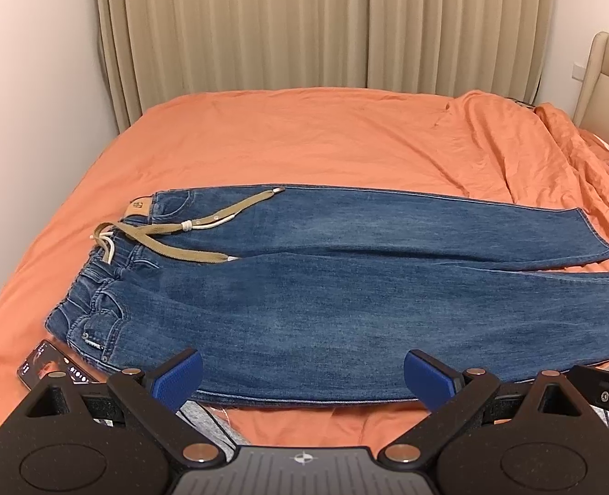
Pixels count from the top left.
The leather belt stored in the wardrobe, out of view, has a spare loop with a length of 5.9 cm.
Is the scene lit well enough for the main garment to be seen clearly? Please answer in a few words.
Yes, it is adequately lit.
How much more remote from the camera is the phone near (51,363) than pixel (425,446)? Use a full sentence.
The extra depth of the phone near (51,363) over pixel (425,446) is 26.4 cm.
Would pixel (241,184) be farther from the viewpoint than pixel (109,359)?
Yes.
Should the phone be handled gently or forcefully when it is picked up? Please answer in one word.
Gently
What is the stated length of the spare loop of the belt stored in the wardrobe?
The spare loop is stated to be 5.9 cm long.
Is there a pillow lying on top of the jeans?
No, there is not.
Camera distance of pixel (312,26)? Use a full sentence.
From where the picture was taken, pixel (312,26) is about 142.5 cm away.
Tell me the depth offset from the khaki drawstring near (167,228) to the orange bed near (301,139). Use a full sentence.
Measured from the camera, the orange bed near (301,139) sits behind the khaki drawstring near (167,228) by 30.0 cm.
